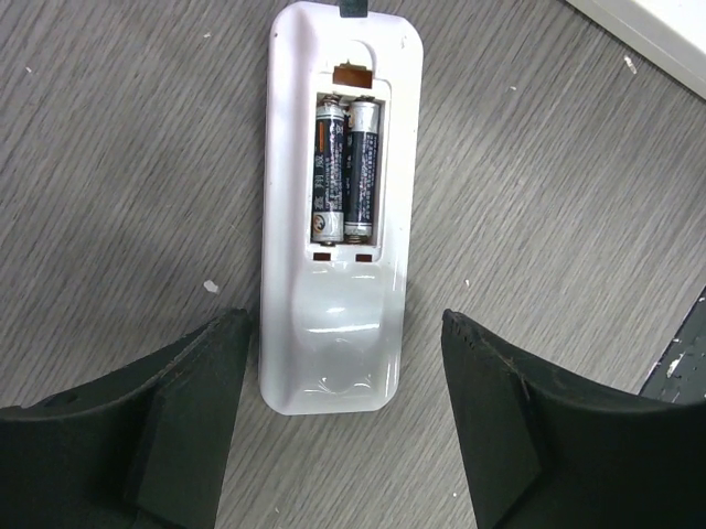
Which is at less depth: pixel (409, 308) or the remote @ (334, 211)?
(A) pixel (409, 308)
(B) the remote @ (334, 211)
(B) the remote @ (334, 211)
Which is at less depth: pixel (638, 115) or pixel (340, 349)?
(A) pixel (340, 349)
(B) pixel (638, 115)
(A) pixel (340, 349)
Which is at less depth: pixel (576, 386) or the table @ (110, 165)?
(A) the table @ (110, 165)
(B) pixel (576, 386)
(B) pixel (576, 386)
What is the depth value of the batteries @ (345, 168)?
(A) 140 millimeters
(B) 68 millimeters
(A) 140 millimeters
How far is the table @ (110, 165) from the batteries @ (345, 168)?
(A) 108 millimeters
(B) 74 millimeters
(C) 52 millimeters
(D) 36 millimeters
(B) 74 millimeters
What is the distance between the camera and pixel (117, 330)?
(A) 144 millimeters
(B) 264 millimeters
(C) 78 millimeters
(A) 144 millimeters
